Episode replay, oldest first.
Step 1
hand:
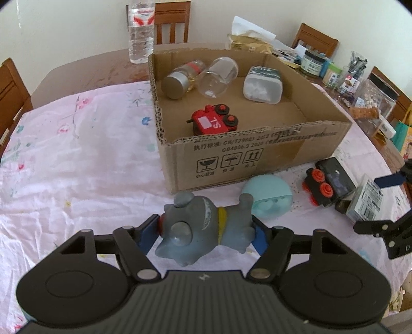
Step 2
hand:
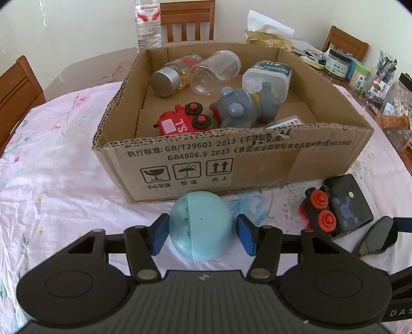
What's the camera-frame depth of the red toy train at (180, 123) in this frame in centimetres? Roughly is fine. About 17 centimetres.
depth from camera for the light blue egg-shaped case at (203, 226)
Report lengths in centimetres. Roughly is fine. The light blue egg-shaped case at (203, 226) sits about 13 centimetres away.
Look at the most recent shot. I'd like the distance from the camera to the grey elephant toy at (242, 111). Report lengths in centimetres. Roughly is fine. 18 centimetres.
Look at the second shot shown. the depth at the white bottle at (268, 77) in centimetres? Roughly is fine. That's 22 centimetres.
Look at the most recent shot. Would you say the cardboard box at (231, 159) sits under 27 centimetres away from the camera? yes
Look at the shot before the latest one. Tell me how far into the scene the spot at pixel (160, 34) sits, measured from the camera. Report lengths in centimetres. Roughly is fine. Its depth is about 93 centimetres.
